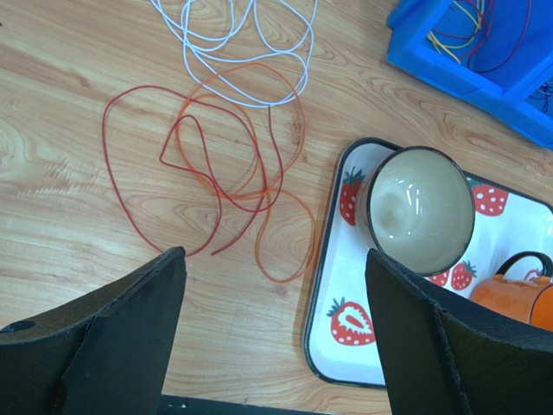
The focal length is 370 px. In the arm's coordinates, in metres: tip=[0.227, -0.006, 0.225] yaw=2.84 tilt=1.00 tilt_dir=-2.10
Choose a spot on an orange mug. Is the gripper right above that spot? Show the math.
Orange mug: pixel (539, 303)
Going straight down, the gripper lands at: (200, 246)
Gap right in the image ≈ 0.370 m
Gap up in the image ≈ -0.062 m
Image right, in the arm's axes = (cos(yaw), sin(yaw)) = (cos(2.84), sin(2.84)) = (-0.955, 0.297)
Image up, in the arm's axes = (-sin(yaw), cos(yaw)) = (-0.297, -0.955)
Move = gap right × image right + gap up × image up = 0.370 × (-0.955, 0.297) + (-0.062) × (-0.297, -0.955) = (-0.335, 0.169) m
Goal = tip + move = (0.227, -0.006) + (-0.335, 0.169) = (-0.108, 0.163) m
Length of the move = √((-0.335)² + 0.169²) = 0.375 m
Lined up (within 0.02 m)? 0.375 ≥ 0.02, so no
